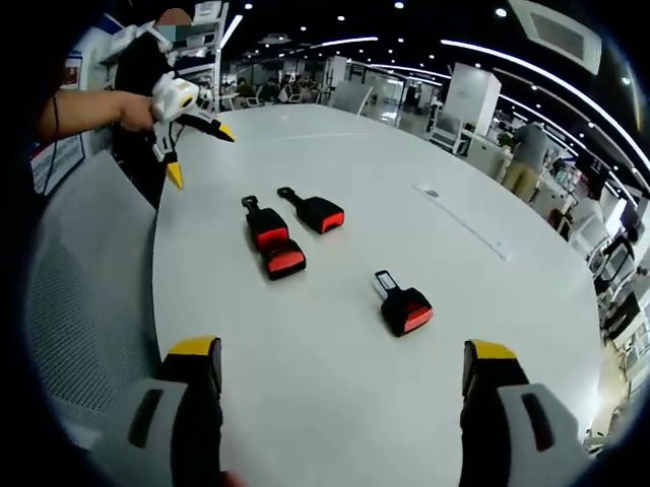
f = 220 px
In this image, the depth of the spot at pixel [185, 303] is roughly twenty-one centimetres.
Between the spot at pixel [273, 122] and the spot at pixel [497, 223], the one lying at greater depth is the spot at pixel [273, 122].
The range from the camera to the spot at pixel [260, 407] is fifteen centimetres.
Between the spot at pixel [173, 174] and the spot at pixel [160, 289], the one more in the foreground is the spot at pixel [160, 289].
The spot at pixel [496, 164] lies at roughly two hundred thirteen centimetres from the camera.
